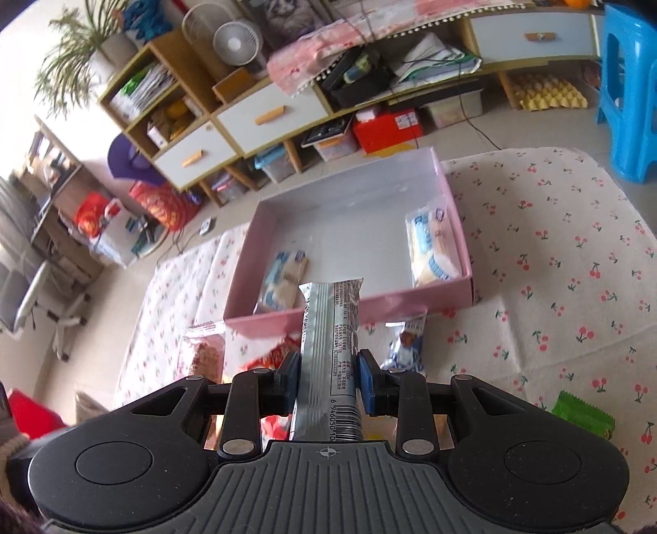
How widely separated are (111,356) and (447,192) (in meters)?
1.604

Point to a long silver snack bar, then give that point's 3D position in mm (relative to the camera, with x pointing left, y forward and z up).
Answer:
(331, 329), at (-1, 131, -20)

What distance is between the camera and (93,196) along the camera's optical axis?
1.382 metres

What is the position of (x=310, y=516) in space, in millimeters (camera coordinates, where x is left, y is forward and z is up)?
(3, 39, -37)

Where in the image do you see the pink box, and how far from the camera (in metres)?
[370,302], 0.259 metres

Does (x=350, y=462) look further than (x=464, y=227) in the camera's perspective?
No

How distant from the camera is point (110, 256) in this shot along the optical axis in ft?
5.234

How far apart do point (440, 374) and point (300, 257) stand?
0.210 meters

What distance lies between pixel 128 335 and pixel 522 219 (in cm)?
155.3

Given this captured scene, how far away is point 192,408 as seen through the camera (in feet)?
0.228

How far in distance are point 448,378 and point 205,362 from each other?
7.42 inches

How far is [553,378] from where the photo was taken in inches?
7.24

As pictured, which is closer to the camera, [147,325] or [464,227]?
[464,227]

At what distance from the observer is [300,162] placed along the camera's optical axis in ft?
3.810

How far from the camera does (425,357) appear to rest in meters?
0.249

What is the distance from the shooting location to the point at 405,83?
805 mm

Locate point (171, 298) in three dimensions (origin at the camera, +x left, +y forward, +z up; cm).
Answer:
(28.1, 49.3, -2.6)

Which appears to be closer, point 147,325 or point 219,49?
point 147,325

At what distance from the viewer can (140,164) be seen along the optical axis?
115.4 centimetres

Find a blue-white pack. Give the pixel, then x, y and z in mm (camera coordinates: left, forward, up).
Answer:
[405, 345], at (-62, 245, -51)

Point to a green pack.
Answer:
[583, 415]

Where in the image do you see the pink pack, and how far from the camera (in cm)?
[203, 353], 19.9 cm
